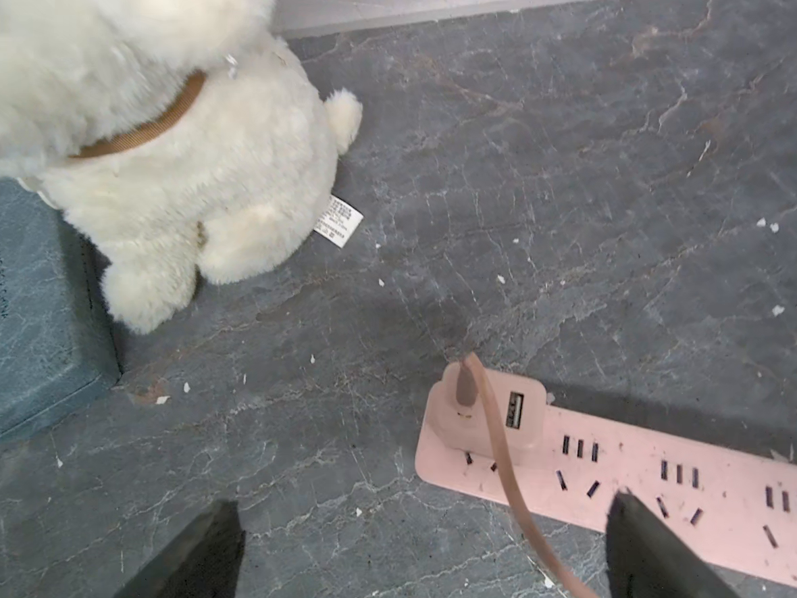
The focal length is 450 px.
[request] To put the pink power strip located at (723,505) at the image centre by sliding the object itself, should it move left or right?
[reply] Left.
[request] To crop this photo so the pink power strip located at (723,505) is cut out but the pink adapter located at (483,411) stays in, which side should be trimmed: right or left?
[reply] Right.
